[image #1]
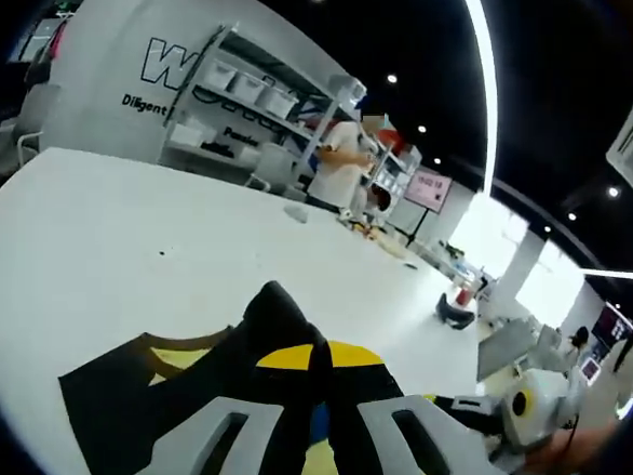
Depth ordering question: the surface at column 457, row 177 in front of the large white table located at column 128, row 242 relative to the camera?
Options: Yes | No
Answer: No
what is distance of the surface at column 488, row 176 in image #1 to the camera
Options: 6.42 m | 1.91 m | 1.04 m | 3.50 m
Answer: 3.50 m
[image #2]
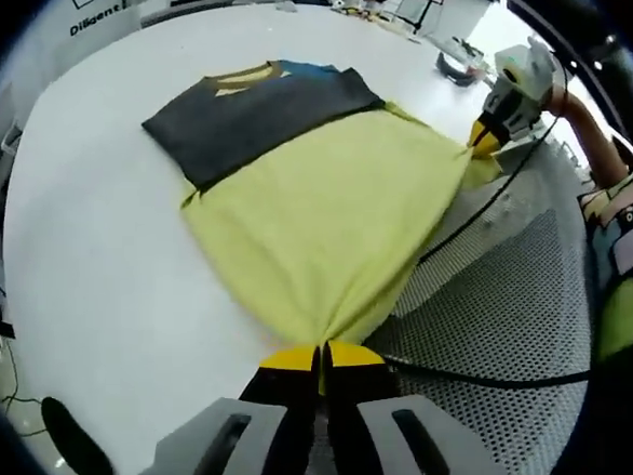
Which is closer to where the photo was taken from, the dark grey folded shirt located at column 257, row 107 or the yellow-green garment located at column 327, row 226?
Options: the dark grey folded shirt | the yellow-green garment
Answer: the yellow-green garment
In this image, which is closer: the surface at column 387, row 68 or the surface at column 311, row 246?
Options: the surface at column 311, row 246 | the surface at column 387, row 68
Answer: the surface at column 311, row 246
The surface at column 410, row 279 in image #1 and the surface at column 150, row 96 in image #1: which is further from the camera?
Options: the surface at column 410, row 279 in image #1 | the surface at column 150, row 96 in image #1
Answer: the surface at column 150, row 96 in image #1
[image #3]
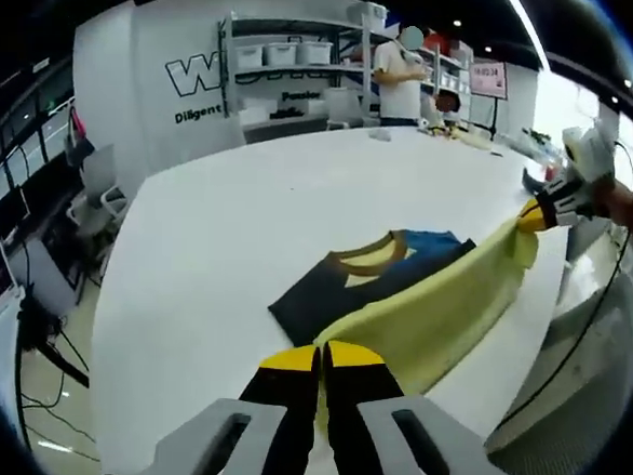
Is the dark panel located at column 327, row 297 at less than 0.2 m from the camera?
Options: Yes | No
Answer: No
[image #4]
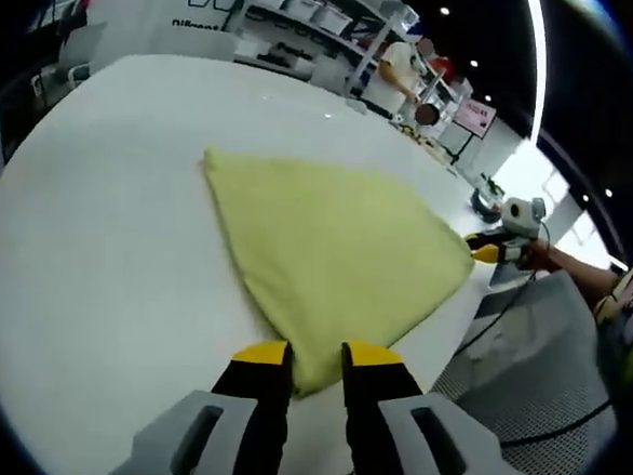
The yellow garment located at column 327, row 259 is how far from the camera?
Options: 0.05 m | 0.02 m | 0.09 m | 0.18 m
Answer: 0.18 m
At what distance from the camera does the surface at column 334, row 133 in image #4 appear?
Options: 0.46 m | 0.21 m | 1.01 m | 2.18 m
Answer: 0.46 m
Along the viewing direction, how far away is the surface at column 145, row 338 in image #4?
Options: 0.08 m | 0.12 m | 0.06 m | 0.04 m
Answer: 0.08 m
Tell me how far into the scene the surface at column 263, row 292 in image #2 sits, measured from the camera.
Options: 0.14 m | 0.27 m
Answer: 0.14 m
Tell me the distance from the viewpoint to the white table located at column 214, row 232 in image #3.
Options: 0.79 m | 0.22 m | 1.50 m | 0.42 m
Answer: 0.42 m
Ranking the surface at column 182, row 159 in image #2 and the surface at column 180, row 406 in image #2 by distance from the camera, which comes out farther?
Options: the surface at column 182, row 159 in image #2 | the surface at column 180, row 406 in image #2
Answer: the surface at column 182, row 159 in image #2
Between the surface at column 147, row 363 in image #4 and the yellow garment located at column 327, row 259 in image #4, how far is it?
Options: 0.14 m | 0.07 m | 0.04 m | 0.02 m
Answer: 0.14 m
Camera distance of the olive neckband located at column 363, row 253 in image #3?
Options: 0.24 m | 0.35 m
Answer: 0.35 m
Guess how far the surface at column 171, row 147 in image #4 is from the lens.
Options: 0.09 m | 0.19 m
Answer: 0.19 m
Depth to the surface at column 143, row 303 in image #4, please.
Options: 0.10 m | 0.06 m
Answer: 0.10 m
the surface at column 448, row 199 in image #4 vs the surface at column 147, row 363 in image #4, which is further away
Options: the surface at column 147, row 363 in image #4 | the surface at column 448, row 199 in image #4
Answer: the surface at column 448, row 199 in image #4
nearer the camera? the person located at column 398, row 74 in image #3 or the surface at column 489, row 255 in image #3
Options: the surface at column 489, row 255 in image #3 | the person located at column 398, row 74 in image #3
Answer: the surface at column 489, row 255 in image #3
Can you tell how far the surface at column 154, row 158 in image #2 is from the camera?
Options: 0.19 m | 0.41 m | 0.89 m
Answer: 0.19 m
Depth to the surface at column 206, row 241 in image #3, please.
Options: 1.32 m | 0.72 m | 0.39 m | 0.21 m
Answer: 0.39 m
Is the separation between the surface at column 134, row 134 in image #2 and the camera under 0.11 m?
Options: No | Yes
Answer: No
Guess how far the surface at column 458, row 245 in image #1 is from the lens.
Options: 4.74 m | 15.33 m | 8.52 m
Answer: 4.74 m
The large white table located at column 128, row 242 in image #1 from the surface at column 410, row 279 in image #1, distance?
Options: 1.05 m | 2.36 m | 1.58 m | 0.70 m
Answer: 1.05 m
